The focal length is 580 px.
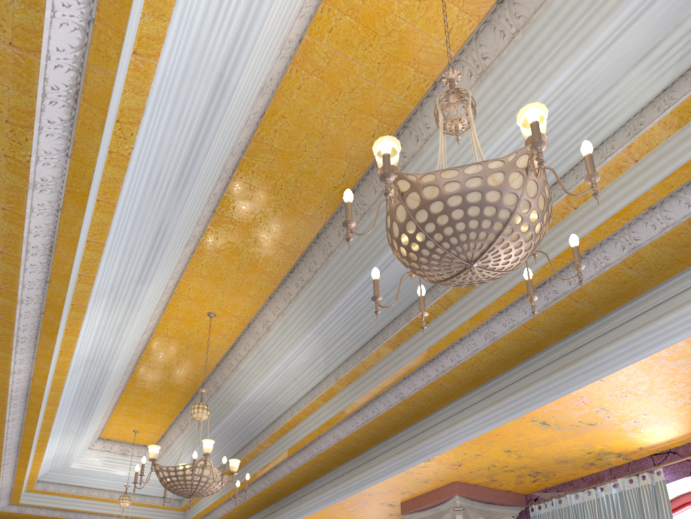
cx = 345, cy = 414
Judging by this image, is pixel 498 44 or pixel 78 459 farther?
pixel 78 459

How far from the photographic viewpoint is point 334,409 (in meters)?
6.30

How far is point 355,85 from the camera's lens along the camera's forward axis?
3872mm

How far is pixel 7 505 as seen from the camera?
968cm

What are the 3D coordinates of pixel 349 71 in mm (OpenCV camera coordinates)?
(29, -2246, 3781)

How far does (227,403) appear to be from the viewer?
757 centimetres

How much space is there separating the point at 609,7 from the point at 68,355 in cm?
498

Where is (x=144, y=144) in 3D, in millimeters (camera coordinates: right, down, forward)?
(-1247, -1674, 3577)

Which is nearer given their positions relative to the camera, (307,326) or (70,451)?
(307,326)

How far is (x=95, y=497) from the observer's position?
33.2 feet

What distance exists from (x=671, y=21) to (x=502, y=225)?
185 cm

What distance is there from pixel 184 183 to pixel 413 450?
3180mm

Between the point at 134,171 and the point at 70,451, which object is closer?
the point at 134,171

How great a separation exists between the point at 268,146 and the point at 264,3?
4.60 feet

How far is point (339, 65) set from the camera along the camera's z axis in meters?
3.75

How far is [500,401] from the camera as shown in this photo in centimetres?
481

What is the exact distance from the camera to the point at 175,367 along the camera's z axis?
7.49 m

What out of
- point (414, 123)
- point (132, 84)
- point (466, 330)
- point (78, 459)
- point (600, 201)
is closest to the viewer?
point (132, 84)

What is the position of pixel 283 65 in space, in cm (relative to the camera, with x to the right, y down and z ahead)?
(-39, -222, 367)

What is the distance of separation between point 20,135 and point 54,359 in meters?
3.03

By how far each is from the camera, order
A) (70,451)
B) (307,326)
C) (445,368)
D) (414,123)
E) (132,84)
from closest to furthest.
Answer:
(132,84), (414,123), (445,368), (307,326), (70,451)

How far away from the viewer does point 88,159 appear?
3143 mm

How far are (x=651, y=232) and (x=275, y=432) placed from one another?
4.88 metres
